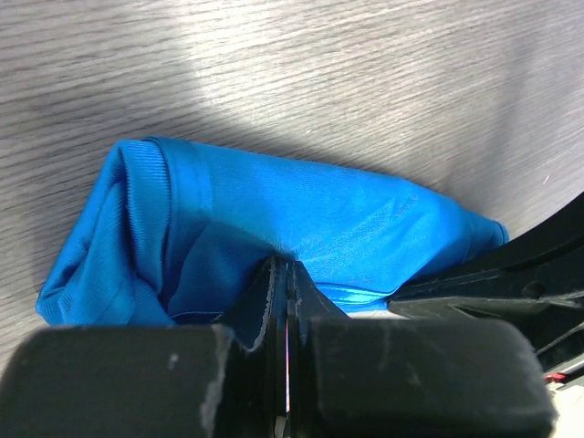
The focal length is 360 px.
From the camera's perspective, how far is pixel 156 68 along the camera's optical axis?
9.4cm

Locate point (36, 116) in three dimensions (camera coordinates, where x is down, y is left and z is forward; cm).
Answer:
(-2.5, 6.2, 8.5)

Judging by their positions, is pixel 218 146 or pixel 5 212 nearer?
pixel 5 212

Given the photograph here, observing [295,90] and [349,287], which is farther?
[349,287]

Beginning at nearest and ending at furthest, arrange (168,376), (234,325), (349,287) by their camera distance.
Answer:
(168,376)
(234,325)
(349,287)

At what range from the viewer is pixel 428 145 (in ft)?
0.575

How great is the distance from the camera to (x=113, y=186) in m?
0.098

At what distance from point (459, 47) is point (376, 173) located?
0.063 m

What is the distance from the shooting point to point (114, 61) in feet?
0.288

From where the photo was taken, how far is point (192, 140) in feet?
0.361

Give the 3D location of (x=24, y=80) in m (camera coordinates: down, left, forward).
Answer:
(-0.032, 0.061, 0.081)

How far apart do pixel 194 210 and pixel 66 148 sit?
0.123 ft

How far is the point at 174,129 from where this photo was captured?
10.5cm

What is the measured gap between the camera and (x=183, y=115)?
10.4 centimetres

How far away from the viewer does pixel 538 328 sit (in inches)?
7.37

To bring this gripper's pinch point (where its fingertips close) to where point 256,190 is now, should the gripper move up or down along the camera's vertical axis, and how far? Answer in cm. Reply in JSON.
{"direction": "up", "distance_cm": 2.9}

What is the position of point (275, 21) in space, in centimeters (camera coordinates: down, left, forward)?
(-5.8, 0.5, 10.4)

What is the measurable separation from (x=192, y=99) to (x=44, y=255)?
0.206 feet

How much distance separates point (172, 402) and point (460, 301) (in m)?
0.197

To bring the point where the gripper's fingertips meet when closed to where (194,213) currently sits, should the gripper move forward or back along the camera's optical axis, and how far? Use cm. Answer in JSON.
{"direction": "back", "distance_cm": 3.8}

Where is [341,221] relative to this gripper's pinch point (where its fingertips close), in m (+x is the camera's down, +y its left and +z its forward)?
(-0.018, -0.024, 0.002)

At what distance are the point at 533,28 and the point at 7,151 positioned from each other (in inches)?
8.57

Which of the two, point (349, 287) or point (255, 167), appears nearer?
point (255, 167)

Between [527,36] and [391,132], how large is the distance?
89 millimetres

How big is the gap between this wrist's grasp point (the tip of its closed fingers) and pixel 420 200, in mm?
75

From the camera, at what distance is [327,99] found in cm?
12.8

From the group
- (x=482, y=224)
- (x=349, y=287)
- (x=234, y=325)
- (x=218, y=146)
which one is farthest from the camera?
(x=482, y=224)
